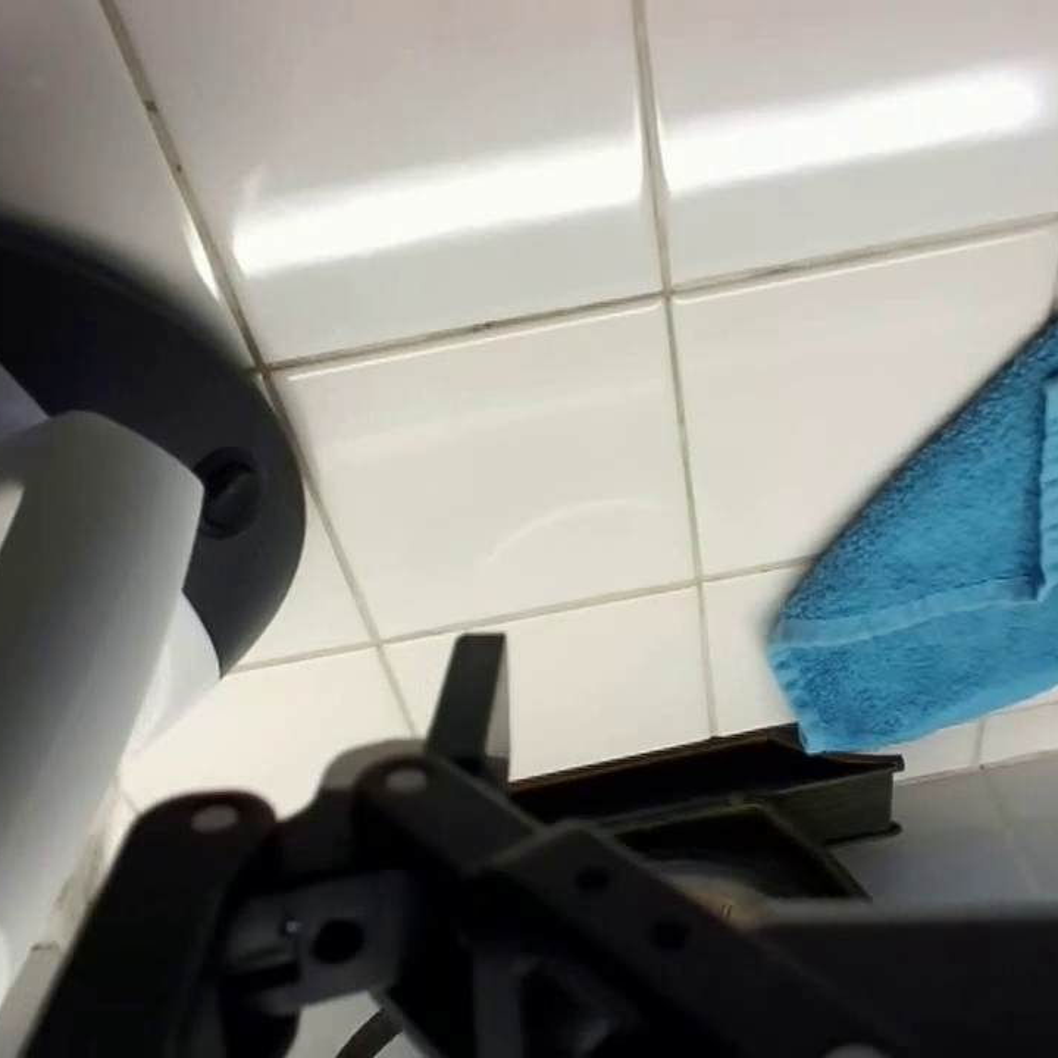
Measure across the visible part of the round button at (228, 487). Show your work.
Real size ~ 2.3 cm
Opposite edges: (226, 448), (231, 535)
Apparent size = sqrt((231 - 226)**2 + (535 - 448)**2) = 87 px
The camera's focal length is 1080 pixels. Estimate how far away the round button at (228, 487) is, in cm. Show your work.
Distance = focal length * real size / apparent size = 1080 * 2.3 / 87 = 28.6 cm
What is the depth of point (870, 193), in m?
0.28
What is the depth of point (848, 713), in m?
0.41
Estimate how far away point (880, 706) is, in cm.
41.1
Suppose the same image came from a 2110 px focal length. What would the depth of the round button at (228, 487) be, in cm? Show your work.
Distance = focal length * real size / apparent size = 2110 * 2.3 / 87 = 55.8 cm
